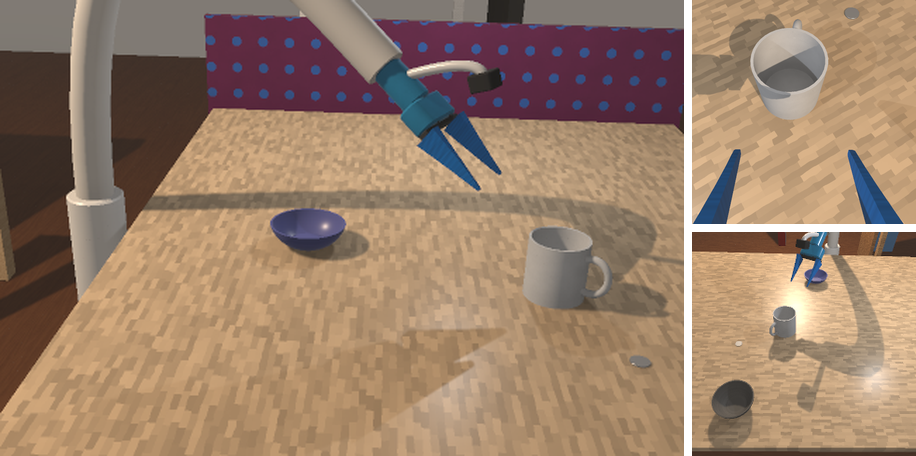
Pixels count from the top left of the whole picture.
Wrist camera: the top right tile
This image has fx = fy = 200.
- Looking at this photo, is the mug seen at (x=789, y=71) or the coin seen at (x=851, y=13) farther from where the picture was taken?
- the coin
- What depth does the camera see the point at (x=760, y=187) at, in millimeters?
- ~238 mm
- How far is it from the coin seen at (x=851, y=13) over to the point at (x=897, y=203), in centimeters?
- ~28.6 cm
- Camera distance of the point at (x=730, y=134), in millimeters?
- ~258 mm
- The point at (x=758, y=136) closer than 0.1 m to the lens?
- no
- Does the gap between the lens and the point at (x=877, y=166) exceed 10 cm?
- yes
